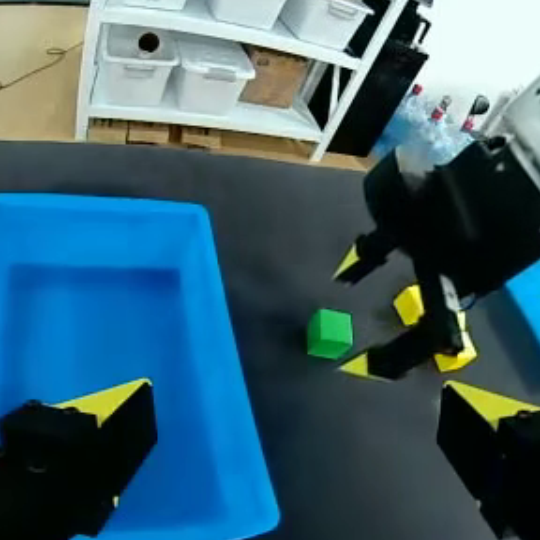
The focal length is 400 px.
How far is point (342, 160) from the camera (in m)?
2.00
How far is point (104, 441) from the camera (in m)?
0.07
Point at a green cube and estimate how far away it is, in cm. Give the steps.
Pixel: (329, 332)
Opposite edges: (330, 310), (330, 359)
Apparent span = 359 - 310 = 49 px
True span ≈ 4.2 cm
Distance from the camera = focal length · true span / apparent span = 400 · 4.2 / 49 = 34.3 cm
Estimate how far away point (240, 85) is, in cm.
149.1
